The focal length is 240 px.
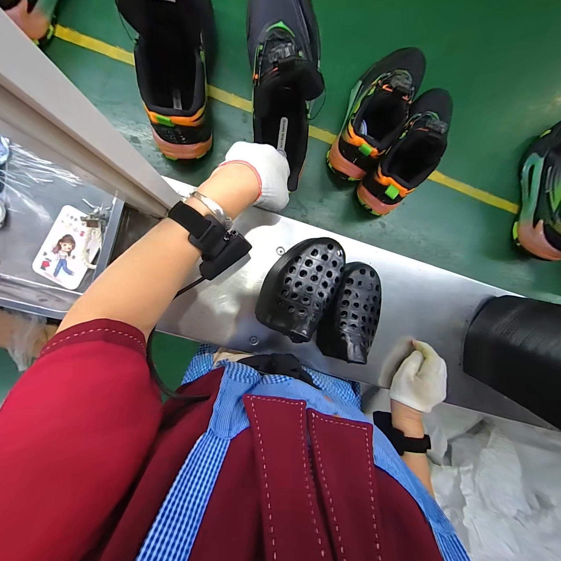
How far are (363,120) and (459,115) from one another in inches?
19.21

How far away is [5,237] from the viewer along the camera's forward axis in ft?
1.175

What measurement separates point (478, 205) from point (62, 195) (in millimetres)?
724

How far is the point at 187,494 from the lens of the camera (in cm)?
14.8

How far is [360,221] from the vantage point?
448 mm

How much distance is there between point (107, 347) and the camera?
0.195 meters

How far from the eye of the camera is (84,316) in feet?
0.685

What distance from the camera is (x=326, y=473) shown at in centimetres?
18.8

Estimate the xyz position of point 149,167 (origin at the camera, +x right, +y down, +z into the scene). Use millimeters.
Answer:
(-135, -116, 247)

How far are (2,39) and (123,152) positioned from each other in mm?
100

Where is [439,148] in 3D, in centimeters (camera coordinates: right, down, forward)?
(22.2, -18.4, 33.5)

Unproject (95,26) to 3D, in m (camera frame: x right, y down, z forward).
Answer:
(-0.308, -0.425, 0.399)

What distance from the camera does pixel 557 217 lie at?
0.416m

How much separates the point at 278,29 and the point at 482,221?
479 millimetres

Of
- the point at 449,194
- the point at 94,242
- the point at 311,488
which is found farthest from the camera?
the point at 449,194

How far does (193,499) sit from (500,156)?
769 millimetres

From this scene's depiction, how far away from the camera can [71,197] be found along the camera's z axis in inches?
13.90

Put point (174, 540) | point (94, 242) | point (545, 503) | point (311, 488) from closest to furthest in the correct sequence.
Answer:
point (174, 540) < point (311, 488) < point (94, 242) < point (545, 503)

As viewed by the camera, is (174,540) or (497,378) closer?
(174,540)

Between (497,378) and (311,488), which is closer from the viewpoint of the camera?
(311,488)

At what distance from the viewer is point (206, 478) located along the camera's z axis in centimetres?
15.8

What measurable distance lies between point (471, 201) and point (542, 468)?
2.512ft

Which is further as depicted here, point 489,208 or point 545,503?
point 545,503
